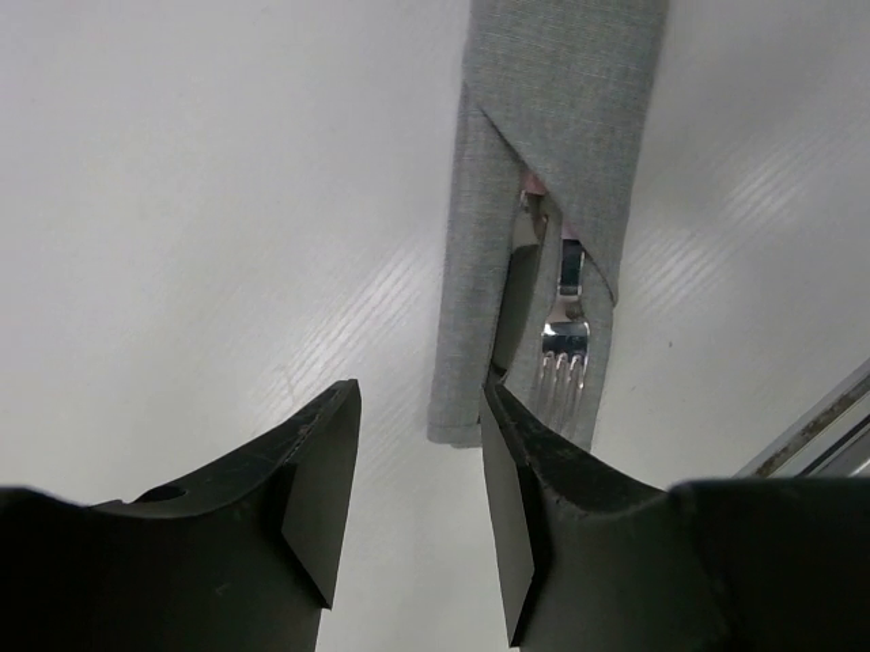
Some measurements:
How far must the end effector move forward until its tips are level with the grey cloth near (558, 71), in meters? 0.157 meters.
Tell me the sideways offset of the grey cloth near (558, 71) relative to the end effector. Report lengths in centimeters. 5.9 centimeters to the right.
